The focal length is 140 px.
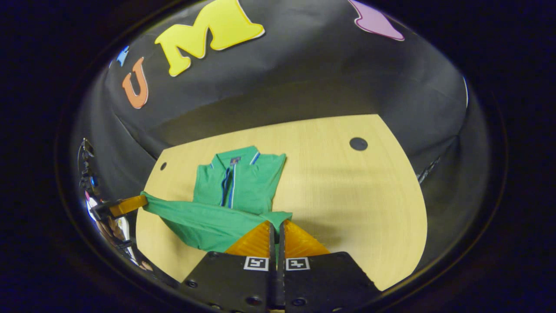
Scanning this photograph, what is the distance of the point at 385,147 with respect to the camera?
1.042 feet

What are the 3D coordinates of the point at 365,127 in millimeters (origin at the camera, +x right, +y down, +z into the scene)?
(286, -124, 385)

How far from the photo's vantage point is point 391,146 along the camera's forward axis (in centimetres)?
31.2

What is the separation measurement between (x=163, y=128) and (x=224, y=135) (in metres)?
0.34

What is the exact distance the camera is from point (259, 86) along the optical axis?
0.33m

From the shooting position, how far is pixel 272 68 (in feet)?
0.90

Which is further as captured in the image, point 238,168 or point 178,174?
point 178,174

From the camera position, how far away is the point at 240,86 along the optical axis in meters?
0.32

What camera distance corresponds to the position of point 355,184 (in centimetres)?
28.4

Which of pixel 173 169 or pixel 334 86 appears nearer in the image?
pixel 334 86

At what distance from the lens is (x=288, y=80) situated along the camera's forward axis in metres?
0.31

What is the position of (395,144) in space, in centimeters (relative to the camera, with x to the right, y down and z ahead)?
(35.8, -5.3, 30.9)

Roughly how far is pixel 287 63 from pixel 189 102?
1.142 ft

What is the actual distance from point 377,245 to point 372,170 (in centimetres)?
20.7

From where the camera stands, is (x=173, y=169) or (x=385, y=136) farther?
(x=173, y=169)

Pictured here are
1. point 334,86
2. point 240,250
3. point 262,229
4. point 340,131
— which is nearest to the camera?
point 240,250

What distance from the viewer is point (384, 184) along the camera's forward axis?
0.26m

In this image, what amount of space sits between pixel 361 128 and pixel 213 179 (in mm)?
507

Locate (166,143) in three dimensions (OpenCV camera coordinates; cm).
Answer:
(-63.8, -10.7, 59.3)

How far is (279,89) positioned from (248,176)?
286mm

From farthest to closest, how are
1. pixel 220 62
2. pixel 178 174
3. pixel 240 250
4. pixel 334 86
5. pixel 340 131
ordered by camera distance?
pixel 178 174, pixel 340 131, pixel 334 86, pixel 220 62, pixel 240 250

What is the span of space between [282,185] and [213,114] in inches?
14.09

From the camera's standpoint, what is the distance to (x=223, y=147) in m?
0.49
